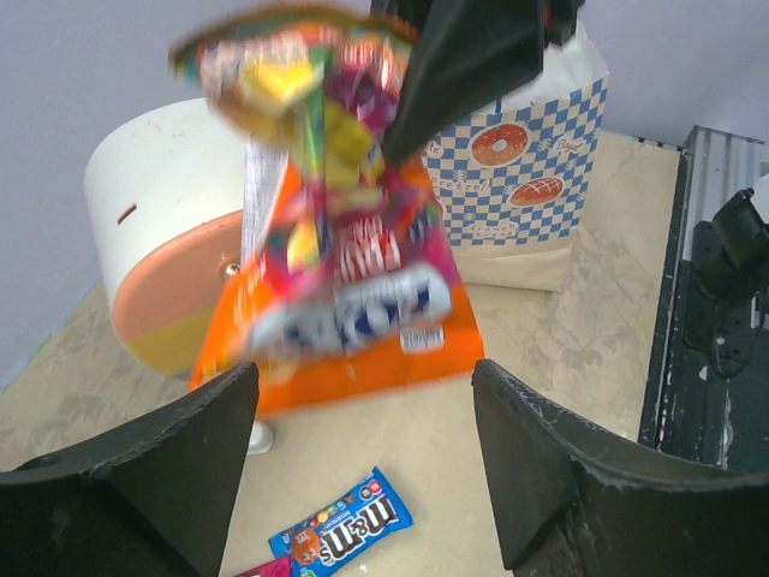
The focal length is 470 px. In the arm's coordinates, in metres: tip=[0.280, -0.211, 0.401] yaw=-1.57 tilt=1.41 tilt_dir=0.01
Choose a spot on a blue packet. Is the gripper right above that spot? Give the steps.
Blue packet: at (343, 529)
Where the gripper would land: (404, 522)
Offset right in the image ≈ -0.059 m
Offset up in the image ≈ -0.005 m
Image right, in the arm's axes = (cos(yaw), sin(yaw)) = (cos(-1.57), sin(-1.57)) = (0.001, -1.000)
Image up, in the arm's axes = (-sin(yaw), cos(yaw)) = (1.000, 0.001)
Move = offset right * image right + offset up * image up = -0.059 * (0.001, -1.000) + (-0.005) * (1.000, 0.001) = (-0.005, 0.059) m
New position = tip + move = (0.280, -0.211) + (-0.005, 0.059) = (0.275, -0.152) m
Length of the move = sqrt((-0.005)^2 + 0.059^2) = 0.059 m
Lined up (within 0.02 m)? 0.059 >= 0.02, so no
